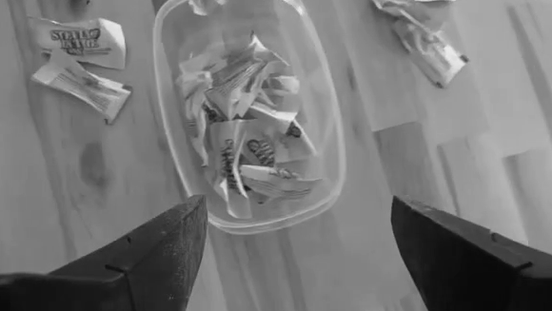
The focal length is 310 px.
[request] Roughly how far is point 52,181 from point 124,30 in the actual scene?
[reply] It's about 118mm.
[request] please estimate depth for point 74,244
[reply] It's roughly 207mm from the lens.
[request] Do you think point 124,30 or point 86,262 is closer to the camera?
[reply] Point 86,262 is nearer.
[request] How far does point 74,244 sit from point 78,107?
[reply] Around 94mm.
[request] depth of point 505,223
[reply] Somewhere near 227mm.
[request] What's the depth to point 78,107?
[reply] The camera is 215mm from point 78,107.
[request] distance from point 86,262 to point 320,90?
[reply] It's about 193mm.
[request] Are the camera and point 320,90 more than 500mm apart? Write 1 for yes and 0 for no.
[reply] 0
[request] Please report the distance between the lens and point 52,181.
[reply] The depth is 210mm.
